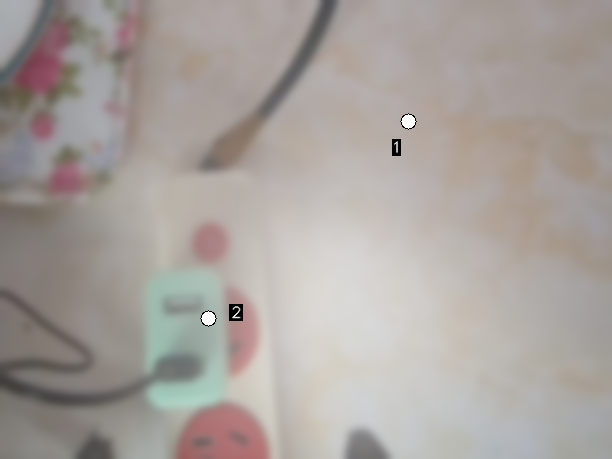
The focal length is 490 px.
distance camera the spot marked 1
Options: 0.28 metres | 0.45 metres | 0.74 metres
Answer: 0.28 metres
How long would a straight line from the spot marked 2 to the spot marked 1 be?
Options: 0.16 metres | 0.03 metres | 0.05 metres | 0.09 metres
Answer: 0.16 metres
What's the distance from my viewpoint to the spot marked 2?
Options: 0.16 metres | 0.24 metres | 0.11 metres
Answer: 0.16 metres
